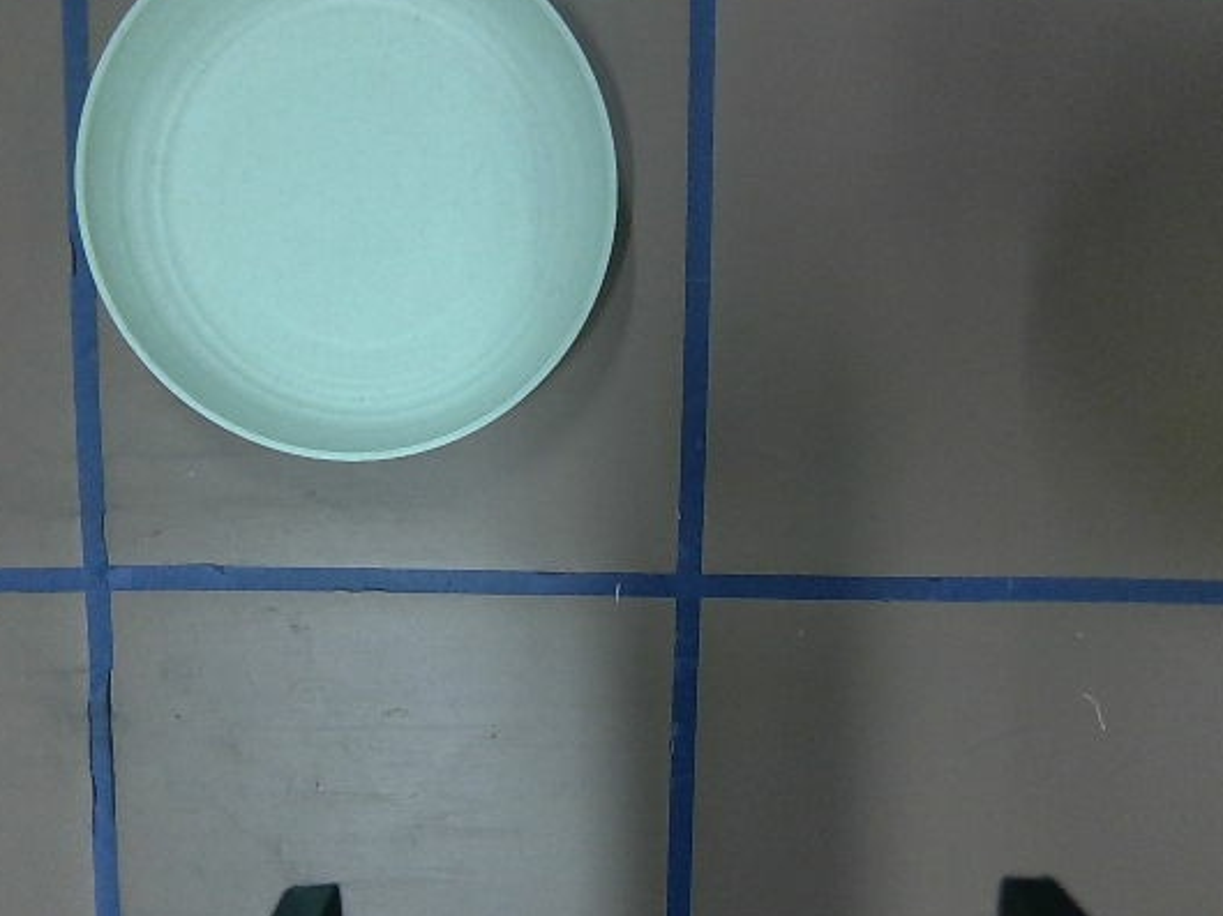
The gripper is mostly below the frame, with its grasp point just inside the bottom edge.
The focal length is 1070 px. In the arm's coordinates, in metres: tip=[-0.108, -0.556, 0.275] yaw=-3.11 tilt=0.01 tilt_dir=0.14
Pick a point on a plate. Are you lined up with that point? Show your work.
Plate: pixel (347, 167)
Going straight down, the gripper lands at: (620, 589)
Error right in the image ~ -0.105 m
Error up in the image ~ 0.169 m
Image right, in the arm's axes = (cos(yaw), sin(yaw)) = (cos(-3.11), sin(-3.11)) = (-1.000, -0.032)
Image up, in the arm's axes = (-sin(yaw), cos(yaw)) = (0.032, -1.000)
Move = error right * image right + error up * image up = -0.105 * (-1.000, -0.032) + 0.169 * (0.032, -1.000) = (0.110, -0.166) m
Target = tip + move = (-0.108, -0.556) + (0.110, -0.166) = (0.002, -0.722) m
Distance to move = sqrt(0.110**2 + (-0.166)**2) = 0.199 m
Lined up (within 0.02 m)? 0.199 >= 0.02, so no
